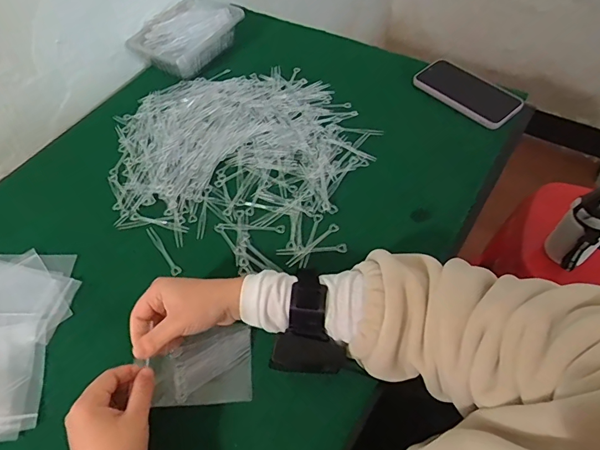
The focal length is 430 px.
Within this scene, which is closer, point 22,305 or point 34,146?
point 22,305

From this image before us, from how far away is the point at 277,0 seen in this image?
3.445ft

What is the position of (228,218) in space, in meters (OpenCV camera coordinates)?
(-0.095, -0.009, 0.568)

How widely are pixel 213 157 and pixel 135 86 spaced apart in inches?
9.60

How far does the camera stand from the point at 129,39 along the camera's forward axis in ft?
2.376

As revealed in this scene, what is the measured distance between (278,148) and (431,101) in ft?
0.815

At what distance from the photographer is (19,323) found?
1.602ft

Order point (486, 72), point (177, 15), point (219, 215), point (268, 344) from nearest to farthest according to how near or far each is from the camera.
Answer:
point (268, 344) < point (219, 215) < point (177, 15) < point (486, 72)

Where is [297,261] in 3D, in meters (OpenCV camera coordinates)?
(-0.004, 0.044, 0.522)

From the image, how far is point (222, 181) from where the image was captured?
1.982 ft

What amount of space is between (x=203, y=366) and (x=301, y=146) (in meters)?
0.332

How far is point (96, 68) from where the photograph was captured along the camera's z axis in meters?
0.702

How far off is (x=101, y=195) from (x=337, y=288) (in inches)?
14.84

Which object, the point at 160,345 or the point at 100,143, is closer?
the point at 160,345

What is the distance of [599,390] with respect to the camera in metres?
0.239

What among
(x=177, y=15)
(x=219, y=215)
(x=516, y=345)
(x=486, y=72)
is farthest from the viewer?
(x=486, y=72)

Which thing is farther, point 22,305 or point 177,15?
point 177,15

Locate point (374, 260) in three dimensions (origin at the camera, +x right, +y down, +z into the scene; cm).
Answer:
(7.6, 3.6, 44.2)

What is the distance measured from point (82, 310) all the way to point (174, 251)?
0.412ft

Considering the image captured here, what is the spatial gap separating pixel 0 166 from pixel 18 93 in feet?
0.363

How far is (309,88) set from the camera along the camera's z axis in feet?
2.296

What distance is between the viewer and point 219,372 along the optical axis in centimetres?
44.9

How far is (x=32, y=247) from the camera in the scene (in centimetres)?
55.2
